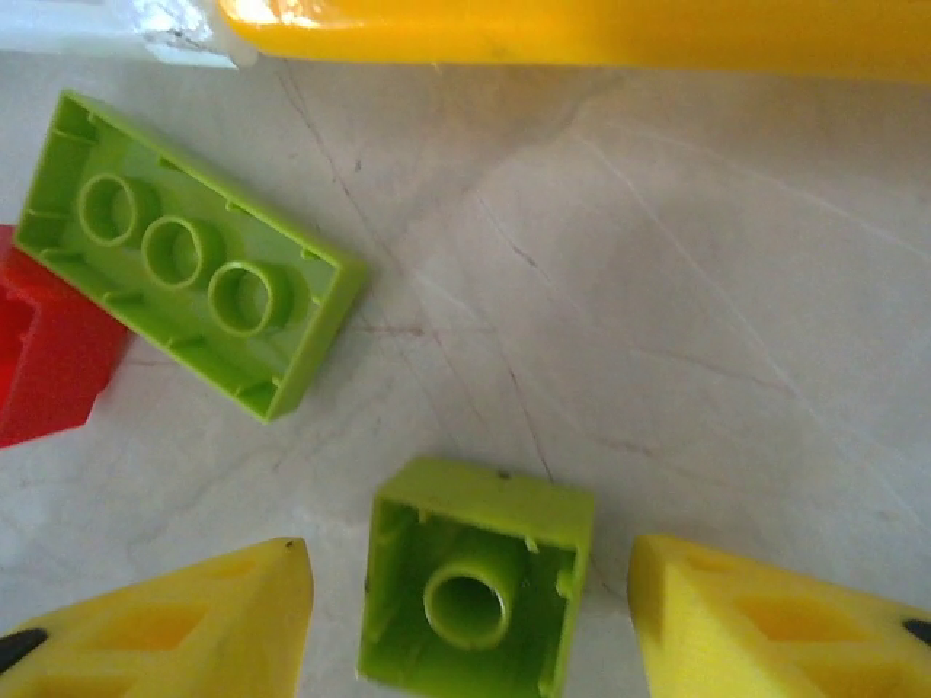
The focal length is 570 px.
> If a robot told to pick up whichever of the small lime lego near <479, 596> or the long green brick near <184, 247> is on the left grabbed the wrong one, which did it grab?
the small lime lego
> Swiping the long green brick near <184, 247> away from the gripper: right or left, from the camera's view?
left
